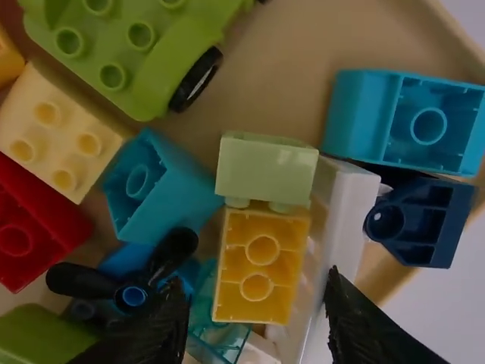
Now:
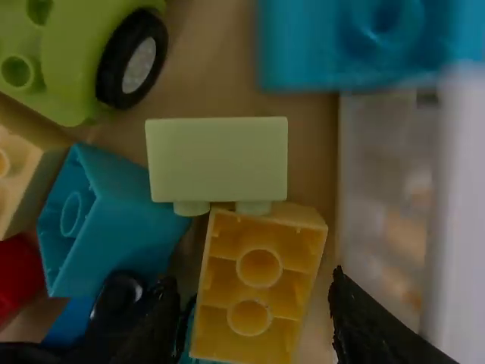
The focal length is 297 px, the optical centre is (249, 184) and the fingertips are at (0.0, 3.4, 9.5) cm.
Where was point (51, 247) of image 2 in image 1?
[117, 203]
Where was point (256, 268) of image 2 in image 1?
[259, 251]
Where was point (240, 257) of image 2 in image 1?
[248, 243]
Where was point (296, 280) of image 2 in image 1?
[287, 258]
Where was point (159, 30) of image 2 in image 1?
[219, 60]
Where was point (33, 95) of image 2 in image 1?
[117, 95]
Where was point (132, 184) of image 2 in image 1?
[186, 165]
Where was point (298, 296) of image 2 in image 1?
[289, 269]
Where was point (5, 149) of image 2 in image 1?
[98, 135]
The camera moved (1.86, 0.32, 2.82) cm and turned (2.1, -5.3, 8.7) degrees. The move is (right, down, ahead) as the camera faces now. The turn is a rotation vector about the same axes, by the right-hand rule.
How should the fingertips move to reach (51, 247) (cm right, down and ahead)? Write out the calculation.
In image 1: (117, 203)
Lens distortion: small
Corrected for the turn = (117, 203) rotated by (-2.1, 5.3, -8.7) degrees = (153, 230)
Parallax in x = 153 - 51 = 102 px
Pixels from centre = 153 - 249 = -96 px
Depth = (focal length · move right - pixels from centre · move ahead) / parallax = (297 · 1.86 - (-96) · 2.82) / 102 = (552.42 - (-270.72)) / 102 = 823.14 / 102 = 8.1 cm
Right of the camera = (x - centre x) · depth / focal length = (51 - 249) · 8.1 / 297 = -5.4 cm
Down from the camera = (y - centre y) · depth / focal length = (247 - 184) · 8.1 / 297 = 1.7 cm
From the fingertips = (right, down, depth) - fingertips = (-5.4, 1.7, 8.1) - (0.0, 3.4, 9.5) = (-5.4, -1.7, -1.4) cm
Would closing now pinch that exact spot? no
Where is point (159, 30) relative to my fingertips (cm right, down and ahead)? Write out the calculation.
In image 1: (219, 60)
Lens distortion: small
Corrected for the turn = (219, 60) rotated by (-2.1, 5.3, -8.7) degrees = (230, 77)
Parallax in x = 230 - 159 = 71 px
Pixels from centre = 230 - 249 = -19 px
Depth = (focal length · move right - pixels from centre · move ahead) / parallax = (297 · 1.86 - (-19) · 2.82) / 71 = (552.42 - (-53.58)) / 71 = 606 / 71 = 8.5 cm
Right of the camera = (x - centre x) · depth / focal length = (159 - 249) · 8.5 / 297 = -2.6 cm
Down from the camera = (y - centre y) · depth / focal length = (30 - 184) · 8.5 / 297 = -4.4 cm
From the fingertips = (right, down, depth) - fingertips = (-2.6, -4.4, 8.5) - (0.0, 3.4, 9.5) = (-2.6, -7.8, -1.0) cm
Would closing now pinch that exact spot? no
